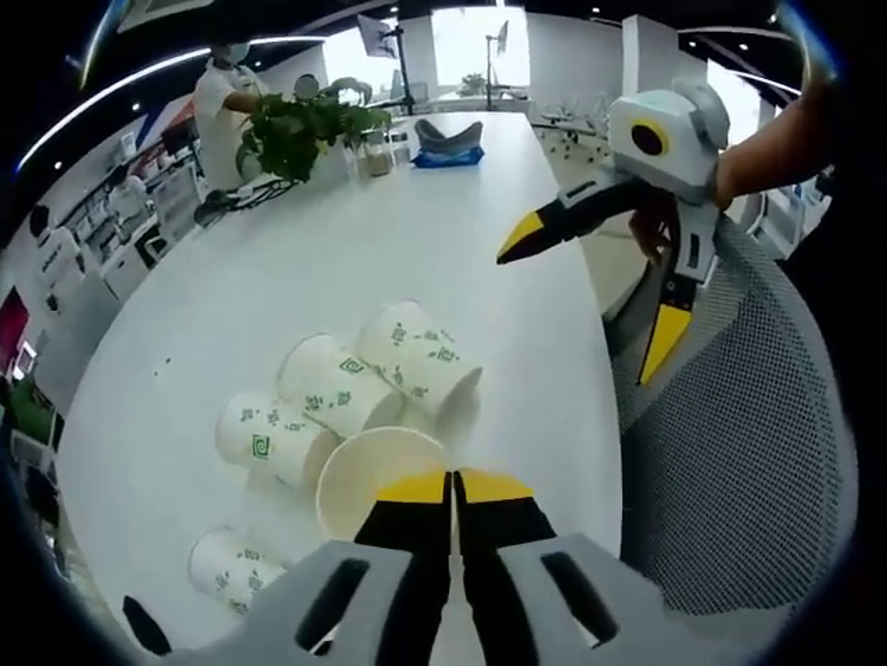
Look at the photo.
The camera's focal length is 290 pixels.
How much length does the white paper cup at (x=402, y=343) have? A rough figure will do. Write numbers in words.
eight centimetres

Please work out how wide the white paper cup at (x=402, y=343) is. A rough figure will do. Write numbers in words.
six centimetres

